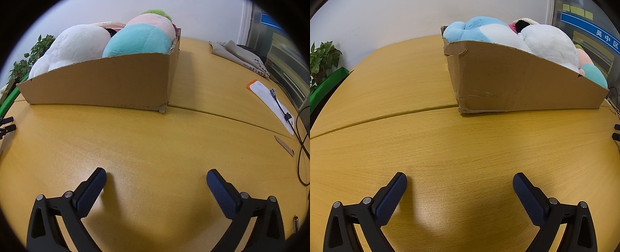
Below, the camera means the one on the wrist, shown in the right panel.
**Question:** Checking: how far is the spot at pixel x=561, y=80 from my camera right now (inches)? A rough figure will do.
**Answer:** 5 in

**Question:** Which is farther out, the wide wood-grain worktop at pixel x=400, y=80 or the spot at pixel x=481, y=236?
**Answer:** the wide wood-grain worktop at pixel x=400, y=80

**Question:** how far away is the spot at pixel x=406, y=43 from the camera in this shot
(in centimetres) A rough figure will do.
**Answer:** 51 cm

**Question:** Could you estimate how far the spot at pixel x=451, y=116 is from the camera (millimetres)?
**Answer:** 157 mm

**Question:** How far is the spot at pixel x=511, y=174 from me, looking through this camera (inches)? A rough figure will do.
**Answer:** 4 in

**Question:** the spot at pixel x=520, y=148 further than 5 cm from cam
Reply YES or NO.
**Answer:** YES

